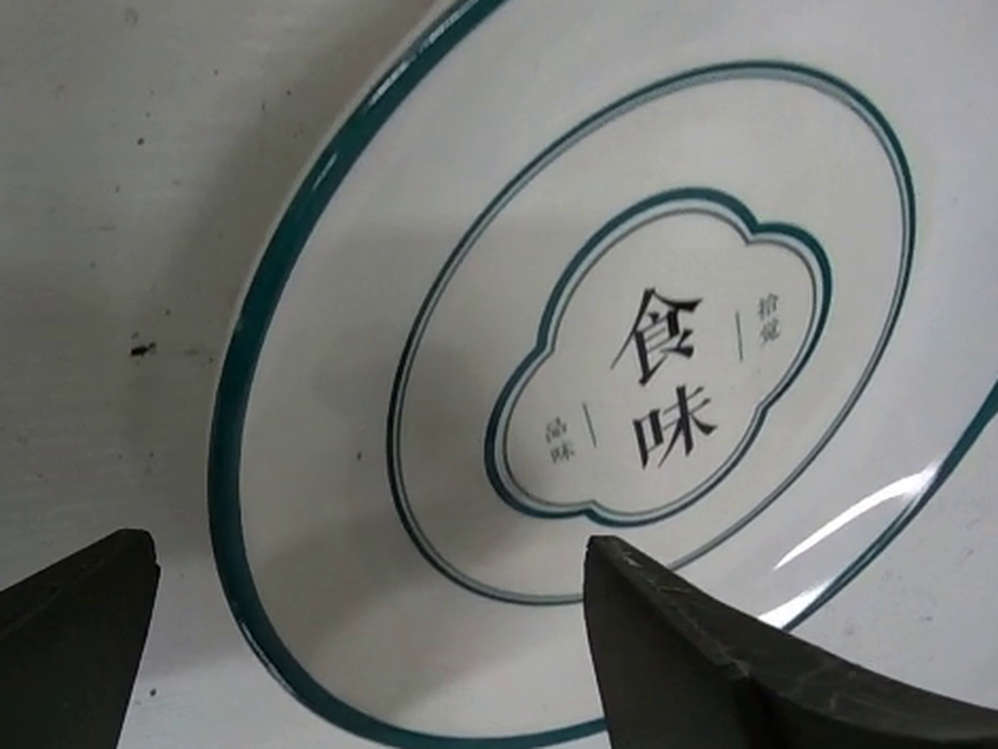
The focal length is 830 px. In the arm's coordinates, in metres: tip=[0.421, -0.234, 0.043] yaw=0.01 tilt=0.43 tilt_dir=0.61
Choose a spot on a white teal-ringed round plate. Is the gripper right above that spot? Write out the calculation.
White teal-ringed round plate: pixel (664, 367)
Spot straight below the gripper: (333, 487)
Gap right in the image ~ 0.073 m
Gap up in the image ~ 0.013 m
Image right, in the arm's axes = (cos(yaw), sin(yaw)) = (cos(0.01), sin(0.01)) = (1.000, 0.010)
Image up, in the arm's axes = (-sin(yaw), cos(yaw)) = (-0.010, 1.000)
Move = gap right * image right + gap up * image up = 0.073 * (1.000, 0.010) + 0.013 * (-0.010, 1.000) = (0.073, 0.014) m
Target = tip + move = (0.421, -0.234) + (0.073, 0.014) = (0.494, -0.220) m
Distance to move = sqrt(0.073**2 + 0.014**2) = 0.074 m
Lined up (within 0.02 m)? 0.074 >= 0.02, so no
